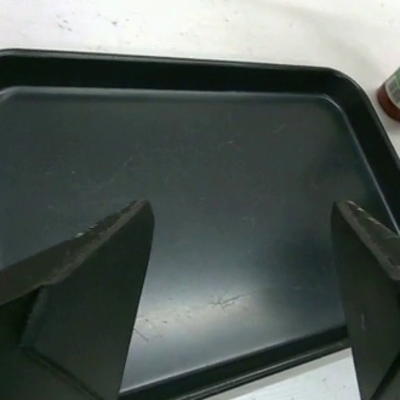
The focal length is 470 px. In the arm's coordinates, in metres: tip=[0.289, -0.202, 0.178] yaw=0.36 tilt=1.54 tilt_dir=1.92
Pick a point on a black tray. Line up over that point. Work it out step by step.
Black tray: at (181, 177)
Going straight down, the gripper lands at: (118, 349)
Offset right in the image ≈ 0.023 m
Offset up in the image ≈ 0.124 m
Image right, in the arm's axes = (cos(yaw), sin(yaw)) = (cos(0.36), sin(0.36)) = (0.936, 0.352)
Image up, in the arm's axes = (-sin(yaw), cos(yaw)) = (-0.352, 0.936)
Move = offset right × image right + offset up × image up = 0.023 × (0.936, 0.352) + 0.124 × (-0.352, 0.936) = (-0.022, 0.124) m
New position = tip + move = (0.289, -0.202) + (-0.022, 0.124) = (0.267, -0.078) m
Length of the move = √((-0.022)² + 0.124²) = 0.126 m
Lined up before moving (within 0.02 m)? 0.126 ≥ 0.02, so no
